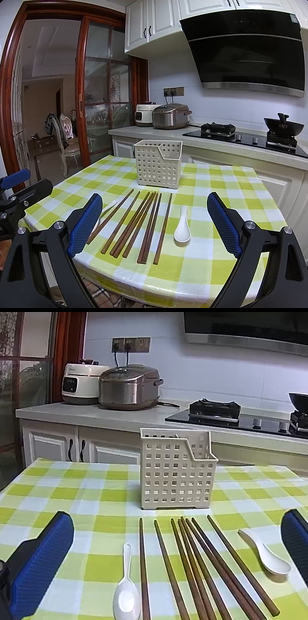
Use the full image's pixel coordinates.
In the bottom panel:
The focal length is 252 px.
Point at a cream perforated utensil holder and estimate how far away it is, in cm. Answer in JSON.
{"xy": [177, 474], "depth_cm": 47.2}
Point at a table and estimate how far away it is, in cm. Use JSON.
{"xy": [81, 496], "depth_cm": 50.6}
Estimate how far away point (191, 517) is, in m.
0.472
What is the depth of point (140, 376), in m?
1.124
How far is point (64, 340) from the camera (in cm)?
145.7
